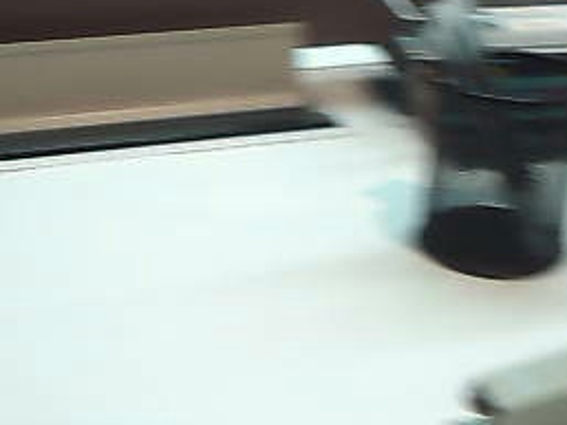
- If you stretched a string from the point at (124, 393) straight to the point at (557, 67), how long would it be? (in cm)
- 28.5 cm
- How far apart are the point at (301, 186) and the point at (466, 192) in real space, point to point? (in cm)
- 13.0 cm
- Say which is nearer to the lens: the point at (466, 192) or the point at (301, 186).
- the point at (466, 192)
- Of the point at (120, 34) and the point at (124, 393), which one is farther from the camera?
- the point at (120, 34)
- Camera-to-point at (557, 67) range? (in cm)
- 53.6 cm
